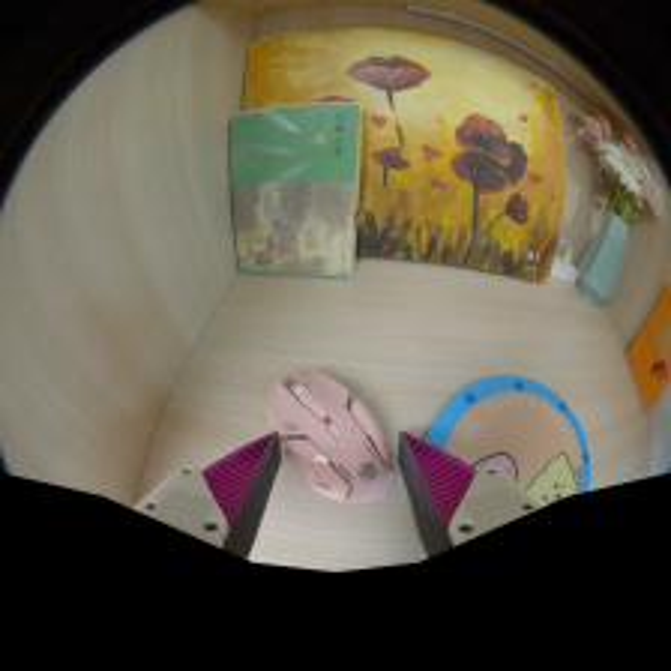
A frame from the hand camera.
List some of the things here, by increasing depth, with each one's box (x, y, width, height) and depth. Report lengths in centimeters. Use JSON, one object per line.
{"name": "white plastic object", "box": [446, 470, 93, 75], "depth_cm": 7.2}
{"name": "white plastic object", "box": [132, 467, 96, 81], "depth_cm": 7.3}
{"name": "pink computer mouse", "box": [267, 368, 128, 135], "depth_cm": 16.2}
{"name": "round blue mouse pad", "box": [425, 374, 165, 132], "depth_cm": 19.3}
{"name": "green book", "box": [231, 102, 131, 177], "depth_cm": 27.0}

